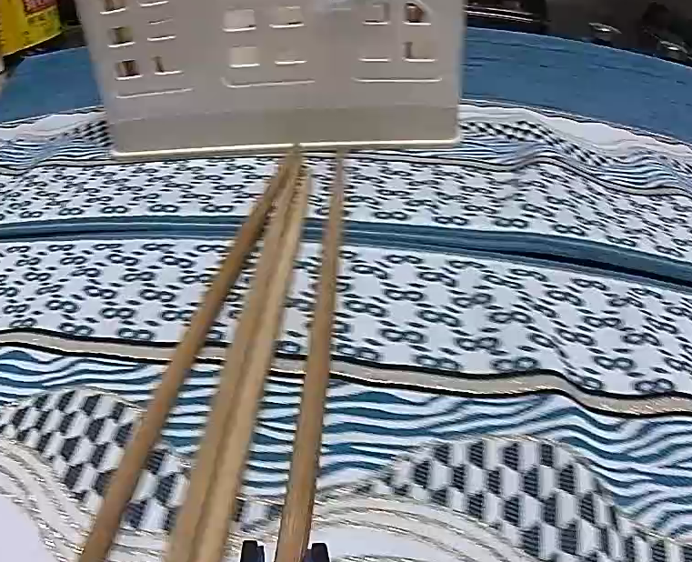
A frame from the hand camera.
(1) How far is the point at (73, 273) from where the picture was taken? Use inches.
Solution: approximately 8.3in
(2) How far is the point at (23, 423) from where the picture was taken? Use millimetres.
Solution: approximately 153mm
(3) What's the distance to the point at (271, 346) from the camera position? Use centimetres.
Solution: approximately 17.5cm
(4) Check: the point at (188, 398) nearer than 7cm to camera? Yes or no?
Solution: no
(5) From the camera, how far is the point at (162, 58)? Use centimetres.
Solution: approximately 25.9cm
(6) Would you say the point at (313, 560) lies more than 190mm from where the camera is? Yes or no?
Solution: no
